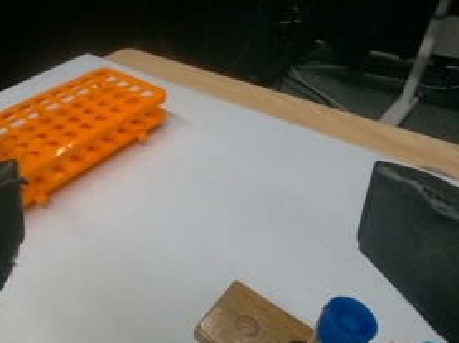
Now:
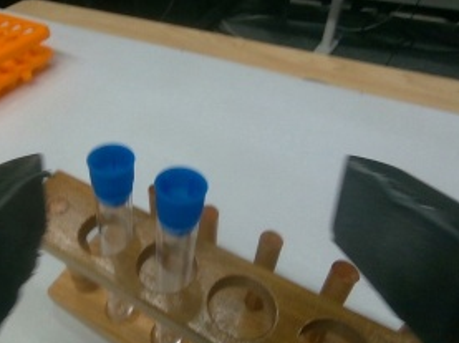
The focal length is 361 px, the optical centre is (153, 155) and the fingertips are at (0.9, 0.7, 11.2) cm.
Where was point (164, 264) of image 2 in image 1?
out of view
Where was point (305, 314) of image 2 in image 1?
out of view
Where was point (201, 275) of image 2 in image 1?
out of view
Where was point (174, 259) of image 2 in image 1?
out of view
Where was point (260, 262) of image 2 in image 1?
out of view
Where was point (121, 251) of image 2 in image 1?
out of view
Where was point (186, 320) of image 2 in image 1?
out of view
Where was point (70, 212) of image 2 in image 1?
[261, 337]
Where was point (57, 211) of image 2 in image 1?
[246, 332]
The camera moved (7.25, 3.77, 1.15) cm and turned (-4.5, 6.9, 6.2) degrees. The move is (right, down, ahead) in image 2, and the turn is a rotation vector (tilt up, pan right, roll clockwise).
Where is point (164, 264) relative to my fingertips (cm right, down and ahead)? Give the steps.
In image 1: out of view, so can't triangulate
Depth by eye ≈ 12.8 cm
Right of the camera = (x - centre x) · depth / focal length = (164 - 153) · 12.8 / 361 = 0.4 cm
Down from the camera = (y - centre y) · depth / focal length = (264 - 155) · 12.8 / 361 = 3.9 cm
From the fingertips = (right, down, depth) - fingertips = (0.4, 3.9, 12.8) - (0.9, 0.7, 11.2) = (-0.5, 3.2, 1.6) cm
Between the fingers? no
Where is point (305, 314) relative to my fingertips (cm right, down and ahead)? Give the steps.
In image 1: out of view, so can't triangulate
Depth by eye ≈ 11.8 cm
Right of the camera = (x - centre x) · depth / focal length = (305 - 153) · 11.8 / 361 = 5.0 cm
Down from the camera = (y - centre y) · depth / focal length = (314 - 155) · 11.8 / 361 = 5.2 cm
From the fingertips = (right, down, depth) - fingertips = (5.0, 5.2, 11.8) - (0.9, 0.7, 11.2) = (4.1, 4.5, 0.6) cm
Between the fingers? no
